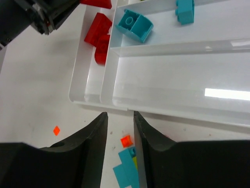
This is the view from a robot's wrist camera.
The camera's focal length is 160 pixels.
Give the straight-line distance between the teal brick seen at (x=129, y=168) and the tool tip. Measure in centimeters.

11.5

